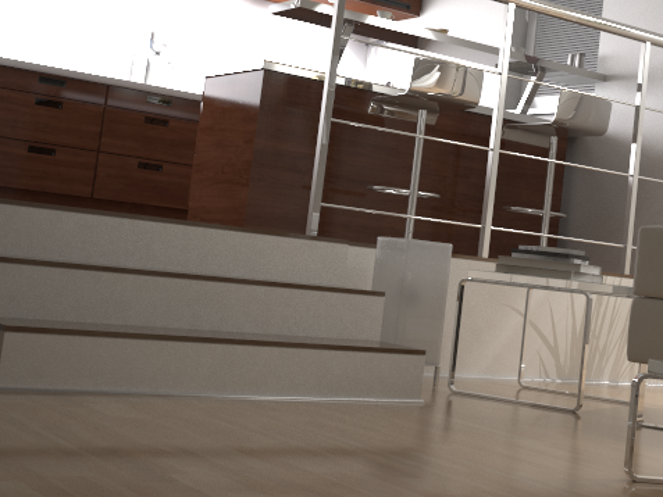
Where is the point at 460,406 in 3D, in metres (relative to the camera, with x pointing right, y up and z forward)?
(0.38, -0.46, 3.60)

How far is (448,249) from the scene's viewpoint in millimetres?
4141

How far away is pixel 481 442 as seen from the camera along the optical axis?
2876mm

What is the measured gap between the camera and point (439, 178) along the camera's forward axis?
6.06 meters

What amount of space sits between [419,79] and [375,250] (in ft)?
3.86

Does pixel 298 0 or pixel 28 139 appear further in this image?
pixel 28 139

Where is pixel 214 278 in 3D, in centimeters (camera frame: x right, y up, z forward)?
(-32, -8, 351)

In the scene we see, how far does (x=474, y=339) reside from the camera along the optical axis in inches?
182

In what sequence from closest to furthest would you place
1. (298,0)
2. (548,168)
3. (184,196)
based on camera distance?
1. (298,0)
2. (548,168)
3. (184,196)

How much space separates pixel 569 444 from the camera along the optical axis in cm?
297

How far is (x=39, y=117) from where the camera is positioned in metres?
6.76

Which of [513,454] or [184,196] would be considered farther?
[184,196]

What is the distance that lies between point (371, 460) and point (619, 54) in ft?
14.2

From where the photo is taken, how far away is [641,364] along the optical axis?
355cm

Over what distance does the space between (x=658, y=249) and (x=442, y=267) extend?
0.93 meters

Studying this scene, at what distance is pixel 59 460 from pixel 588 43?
16.9ft

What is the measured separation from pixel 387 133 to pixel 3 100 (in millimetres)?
2156

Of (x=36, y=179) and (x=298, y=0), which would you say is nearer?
(x=298, y=0)

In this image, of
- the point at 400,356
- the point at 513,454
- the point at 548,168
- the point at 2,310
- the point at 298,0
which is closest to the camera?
the point at 513,454

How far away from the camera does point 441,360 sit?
4541 mm

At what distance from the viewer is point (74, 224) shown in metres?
3.56

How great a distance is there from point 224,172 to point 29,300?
8.41 feet

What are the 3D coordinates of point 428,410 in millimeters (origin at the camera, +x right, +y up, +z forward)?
(272, -445, 3415)
